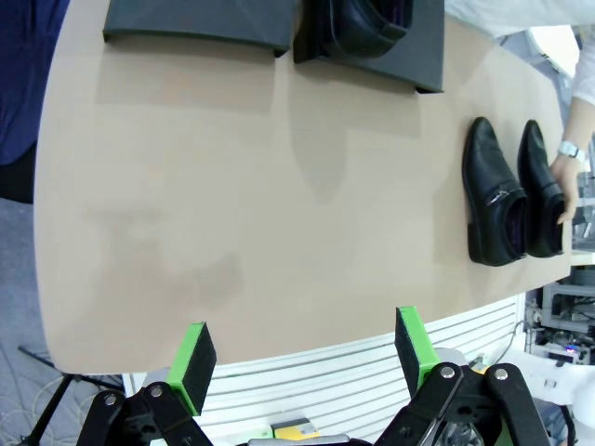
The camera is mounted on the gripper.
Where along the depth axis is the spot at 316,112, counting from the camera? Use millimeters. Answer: roughly 431 millimeters
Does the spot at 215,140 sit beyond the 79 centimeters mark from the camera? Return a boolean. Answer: false
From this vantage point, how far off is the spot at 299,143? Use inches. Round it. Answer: roughly 17 inches
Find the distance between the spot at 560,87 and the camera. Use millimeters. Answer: roughly 2505 millimeters
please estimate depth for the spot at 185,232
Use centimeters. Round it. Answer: roughly 36 centimeters
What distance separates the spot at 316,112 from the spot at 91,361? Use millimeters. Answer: roughly 422 millimeters
